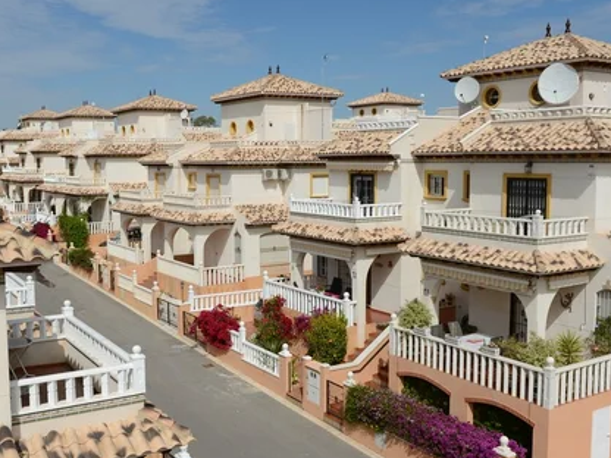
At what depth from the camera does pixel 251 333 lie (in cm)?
2412

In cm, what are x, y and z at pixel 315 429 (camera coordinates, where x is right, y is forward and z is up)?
(24, 1814, -517)

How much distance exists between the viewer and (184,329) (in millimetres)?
25634

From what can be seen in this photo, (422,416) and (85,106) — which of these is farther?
(85,106)

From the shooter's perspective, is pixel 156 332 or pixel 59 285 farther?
pixel 59 285

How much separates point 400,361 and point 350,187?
831cm

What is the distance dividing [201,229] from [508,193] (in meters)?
14.7

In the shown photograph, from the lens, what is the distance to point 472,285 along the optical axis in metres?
19.2

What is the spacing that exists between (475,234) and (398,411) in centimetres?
517

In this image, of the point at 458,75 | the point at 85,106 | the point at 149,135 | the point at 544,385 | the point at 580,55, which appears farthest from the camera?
the point at 85,106

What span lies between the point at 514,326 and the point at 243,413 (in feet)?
25.6

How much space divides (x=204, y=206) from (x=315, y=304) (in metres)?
9.70

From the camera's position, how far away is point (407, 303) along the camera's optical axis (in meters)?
21.4

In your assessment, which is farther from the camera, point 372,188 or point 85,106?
point 85,106

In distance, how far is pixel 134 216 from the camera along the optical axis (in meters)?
35.4

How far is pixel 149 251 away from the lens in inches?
1350

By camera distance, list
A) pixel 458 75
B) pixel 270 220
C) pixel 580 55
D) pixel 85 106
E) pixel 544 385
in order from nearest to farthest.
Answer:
pixel 544 385
pixel 580 55
pixel 458 75
pixel 270 220
pixel 85 106

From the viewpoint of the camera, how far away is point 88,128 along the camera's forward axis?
59792 millimetres

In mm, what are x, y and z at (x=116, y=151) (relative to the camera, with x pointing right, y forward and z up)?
(-11847, 43677, 4842)

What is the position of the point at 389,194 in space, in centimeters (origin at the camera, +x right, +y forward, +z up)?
(277, 2328, 114)

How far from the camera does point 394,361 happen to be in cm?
1844

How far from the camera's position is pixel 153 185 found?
37318mm

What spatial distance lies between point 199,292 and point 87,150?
72.5ft
